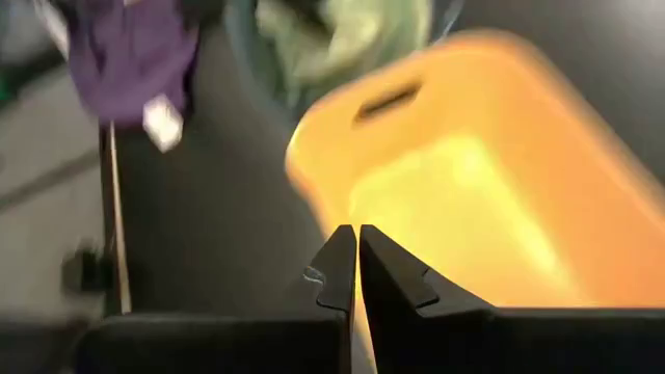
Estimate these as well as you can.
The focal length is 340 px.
- Do you know how wide the white tag at <162, 118> is in meters? A rough figure will do. Digits only.
= 0.05
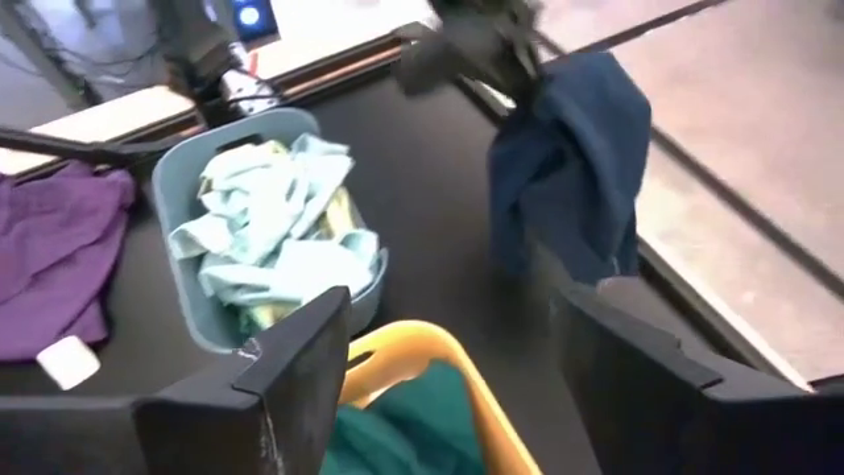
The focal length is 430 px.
- Do you know how wide the dark towel at <570, 145> is in meters? A rough figure will do. Digits only.
= 0.13
